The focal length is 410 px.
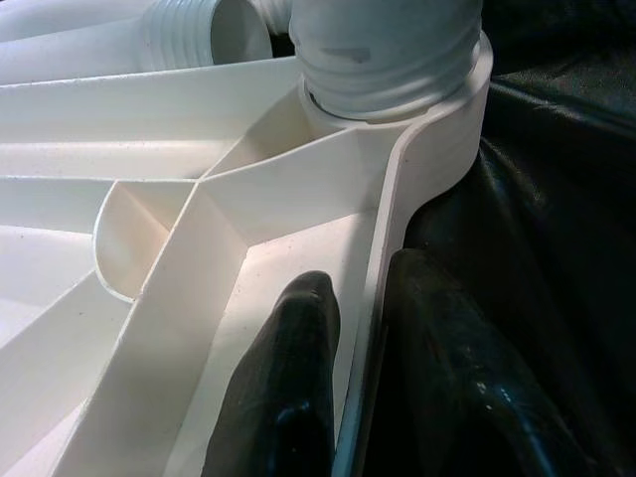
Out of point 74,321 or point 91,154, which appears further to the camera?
point 91,154

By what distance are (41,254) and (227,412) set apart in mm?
169

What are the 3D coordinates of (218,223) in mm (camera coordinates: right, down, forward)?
(-36, -5, 139)

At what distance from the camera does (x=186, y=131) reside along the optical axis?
0.643 feet

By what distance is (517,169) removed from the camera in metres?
0.124

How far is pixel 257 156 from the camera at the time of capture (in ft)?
0.494

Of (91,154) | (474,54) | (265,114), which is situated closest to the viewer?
(474,54)

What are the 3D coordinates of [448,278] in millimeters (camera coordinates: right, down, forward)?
(24, 8, 78)

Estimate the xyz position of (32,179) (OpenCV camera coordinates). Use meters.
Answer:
(-0.119, -0.024, 0.165)

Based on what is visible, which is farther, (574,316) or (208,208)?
(208,208)

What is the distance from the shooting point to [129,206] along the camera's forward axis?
14.2 centimetres

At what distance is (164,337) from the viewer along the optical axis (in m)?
0.114

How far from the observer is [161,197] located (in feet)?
0.463

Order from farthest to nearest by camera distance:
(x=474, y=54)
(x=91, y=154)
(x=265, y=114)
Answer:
(x=91, y=154), (x=265, y=114), (x=474, y=54)

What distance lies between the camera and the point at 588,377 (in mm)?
89

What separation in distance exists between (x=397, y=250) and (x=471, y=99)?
5.0 cm

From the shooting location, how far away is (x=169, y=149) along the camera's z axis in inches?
7.95

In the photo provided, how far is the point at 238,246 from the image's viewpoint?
5.82 inches

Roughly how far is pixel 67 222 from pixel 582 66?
0.216 m

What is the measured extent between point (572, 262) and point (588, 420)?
3.9 centimetres

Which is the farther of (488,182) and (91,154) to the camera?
(91,154)

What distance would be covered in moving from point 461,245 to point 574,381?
43mm
